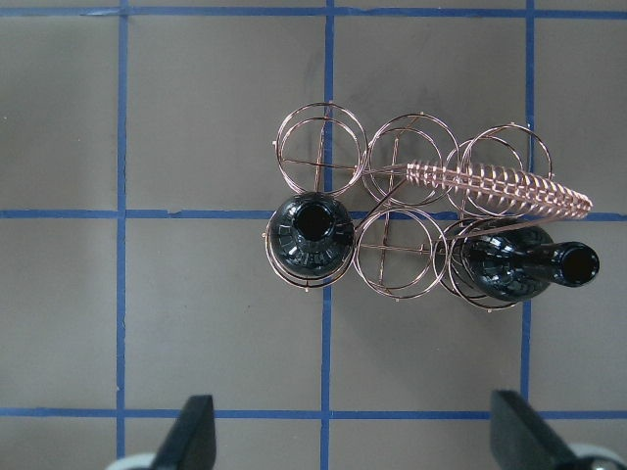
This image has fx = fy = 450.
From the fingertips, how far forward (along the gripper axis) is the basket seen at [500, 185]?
0.063 m
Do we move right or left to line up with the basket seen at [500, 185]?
right
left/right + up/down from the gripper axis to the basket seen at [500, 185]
right: 0.076 m, up: 0.077 m
